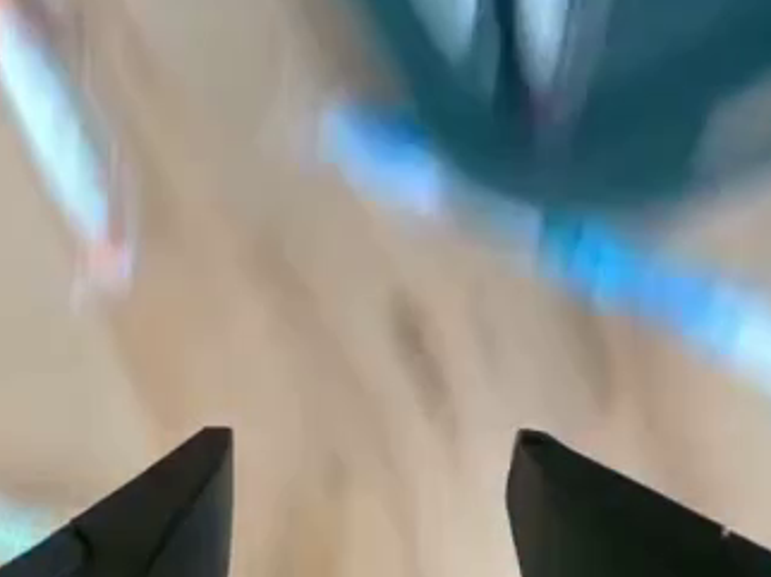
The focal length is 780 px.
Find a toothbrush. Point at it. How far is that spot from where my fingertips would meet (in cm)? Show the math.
Where the fingertips would meet: pixel (374, 462), depth ~ 10.9 cm
Toothbrush: pixel (41, 94), depth ~ 20.4 cm
Forward = object depth - fingertip depth = 20.4 - 10.9 = 9.5 cm
Right of the fingertips ~ -7.8 cm
Down from the fingertips ~ -8.1 cm
Straight-line distance = sqrt(forward**2 + right**2 + down**2) = sqrt(9.5**2 + (-7.8)**2 + (-8.1)**2) = 14.7 cm
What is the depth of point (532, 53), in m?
0.189
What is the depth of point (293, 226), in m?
0.212
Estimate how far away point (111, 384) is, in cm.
22.7
